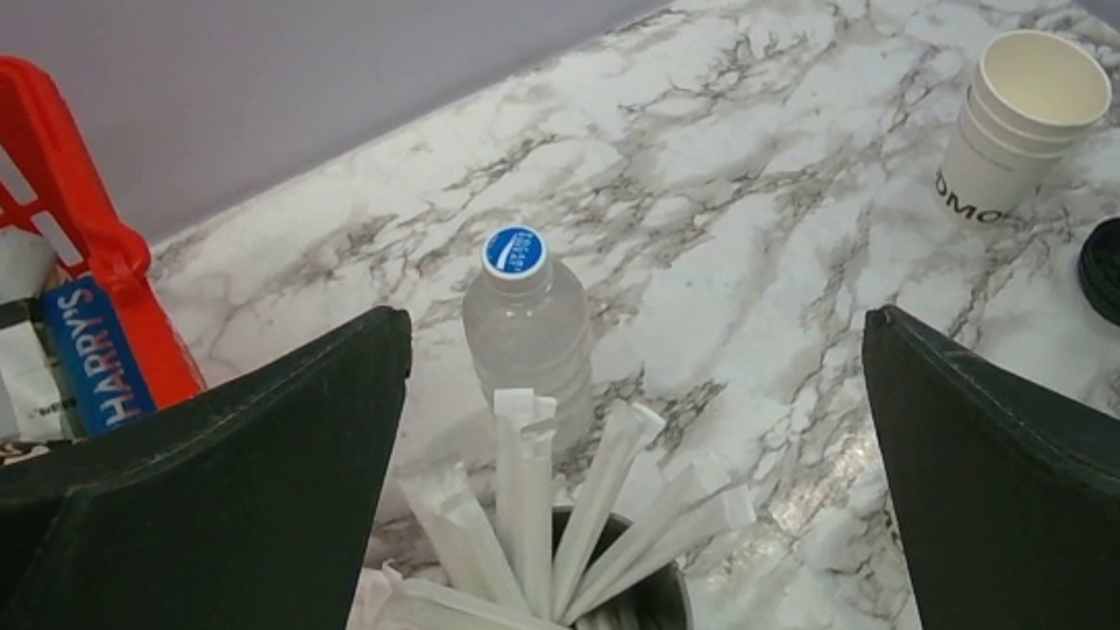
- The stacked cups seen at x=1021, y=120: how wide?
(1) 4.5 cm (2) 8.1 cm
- (2)
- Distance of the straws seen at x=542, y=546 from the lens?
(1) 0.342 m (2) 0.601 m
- (1)
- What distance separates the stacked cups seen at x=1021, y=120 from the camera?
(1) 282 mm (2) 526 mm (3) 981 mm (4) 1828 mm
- (2)
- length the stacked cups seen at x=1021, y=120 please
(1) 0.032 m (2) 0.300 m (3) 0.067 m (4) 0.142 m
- (4)
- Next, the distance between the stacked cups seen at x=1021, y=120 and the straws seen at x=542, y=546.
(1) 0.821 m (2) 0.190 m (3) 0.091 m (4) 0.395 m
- (4)
